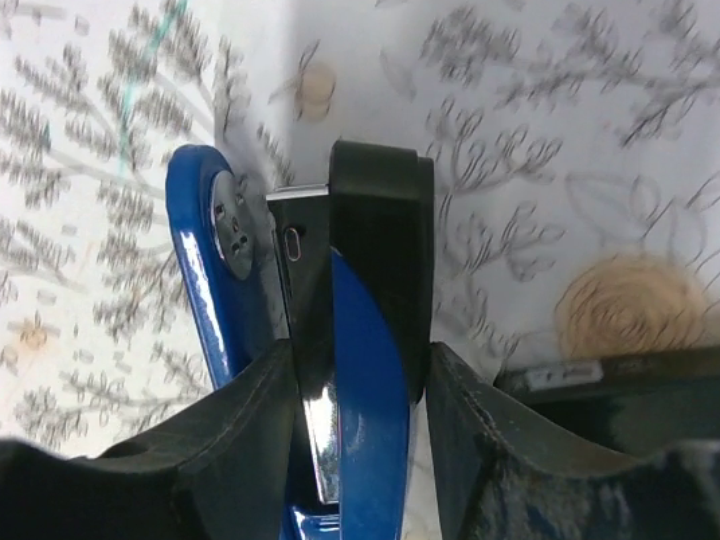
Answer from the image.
Q: Could you estimate how far the spot at pixel (129, 388) is from the camera?
A: 181 millimetres.
Q: Find the depth of the spot at pixel (135, 137).
A: 153 millimetres.
Q: What's the distance to the spot at pixel (368, 40) from the camera position?
A: 135 millimetres.
Q: Report the point-to-point distance between the spot at pixel (135, 137) and the spot at pixel (673, 65).
A: 143 millimetres.
